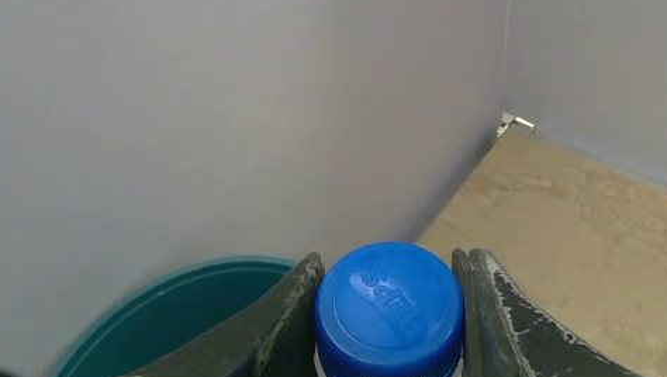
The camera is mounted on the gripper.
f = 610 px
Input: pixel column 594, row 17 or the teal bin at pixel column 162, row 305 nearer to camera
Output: The teal bin at pixel column 162, row 305.
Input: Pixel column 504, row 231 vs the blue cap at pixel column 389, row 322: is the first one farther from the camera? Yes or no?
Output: Yes.
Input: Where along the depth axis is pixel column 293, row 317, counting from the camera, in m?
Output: 0.100m.
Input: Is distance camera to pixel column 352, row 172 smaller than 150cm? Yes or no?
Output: Yes.
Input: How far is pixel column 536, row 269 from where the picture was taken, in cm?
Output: 74.5cm.
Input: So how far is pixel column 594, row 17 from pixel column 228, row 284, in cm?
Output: 54.3cm.
